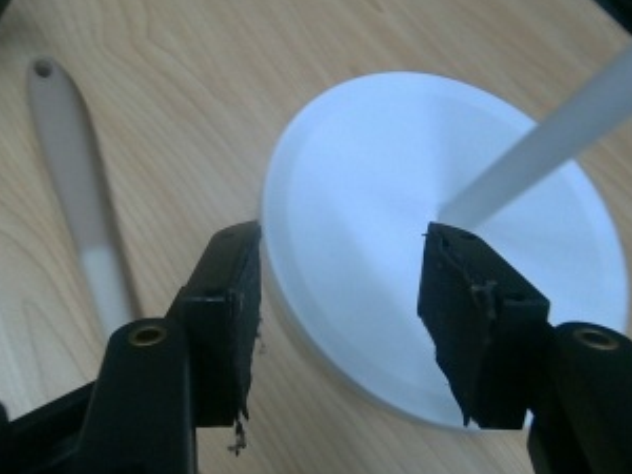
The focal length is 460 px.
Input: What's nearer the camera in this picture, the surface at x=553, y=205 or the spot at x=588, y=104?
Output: Should be the spot at x=588, y=104.
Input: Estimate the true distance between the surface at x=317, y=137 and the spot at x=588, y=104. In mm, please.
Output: Close to 132 millimetres.
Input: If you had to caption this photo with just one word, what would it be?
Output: Gripper
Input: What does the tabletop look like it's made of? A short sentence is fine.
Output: It looks like light wood or a wood-grain laminate.
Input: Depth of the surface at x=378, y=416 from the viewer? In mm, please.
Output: Estimated at 210 millimetres.
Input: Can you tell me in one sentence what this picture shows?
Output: A black two-fingered gripper is open over a round white plate-like object on a wood-grain surface, with a pale rod-like object over it and a beige and white handle lying to the left.
